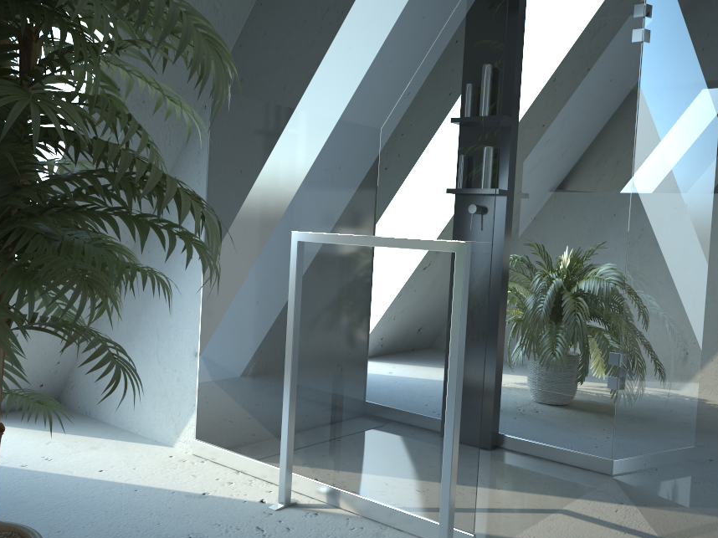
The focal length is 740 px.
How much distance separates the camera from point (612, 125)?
2790 millimetres

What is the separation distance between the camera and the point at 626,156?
9.05ft

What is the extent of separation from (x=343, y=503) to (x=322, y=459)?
15cm

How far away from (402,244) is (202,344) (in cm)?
109

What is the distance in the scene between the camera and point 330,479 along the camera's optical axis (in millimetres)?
2370

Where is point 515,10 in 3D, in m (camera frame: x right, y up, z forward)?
(0.63, 1.05, 2.99)

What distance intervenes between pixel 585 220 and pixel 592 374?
597 millimetres

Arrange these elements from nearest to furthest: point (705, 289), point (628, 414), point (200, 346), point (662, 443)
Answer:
point (705, 289) → point (662, 443) → point (628, 414) → point (200, 346)

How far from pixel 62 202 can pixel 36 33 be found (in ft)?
1.05

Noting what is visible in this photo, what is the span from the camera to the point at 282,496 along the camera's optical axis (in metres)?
2.33

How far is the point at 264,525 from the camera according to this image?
2180mm

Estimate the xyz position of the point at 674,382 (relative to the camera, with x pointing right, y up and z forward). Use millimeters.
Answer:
(933, -337, 2169)

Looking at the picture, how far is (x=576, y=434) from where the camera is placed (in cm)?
289

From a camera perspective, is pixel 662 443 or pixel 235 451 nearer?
pixel 662 443

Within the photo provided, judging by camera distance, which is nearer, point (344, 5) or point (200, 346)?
point (344, 5)

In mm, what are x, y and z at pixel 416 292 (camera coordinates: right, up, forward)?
(167, -68, 2150)

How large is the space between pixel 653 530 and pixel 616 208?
1.16 metres

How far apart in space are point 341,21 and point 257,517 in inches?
60.9

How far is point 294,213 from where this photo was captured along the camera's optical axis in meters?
2.47

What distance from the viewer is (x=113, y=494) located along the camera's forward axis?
2365 millimetres

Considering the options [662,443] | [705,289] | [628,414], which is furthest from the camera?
[628,414]

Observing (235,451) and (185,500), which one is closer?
(185,500)

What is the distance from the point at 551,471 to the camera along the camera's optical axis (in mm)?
2820
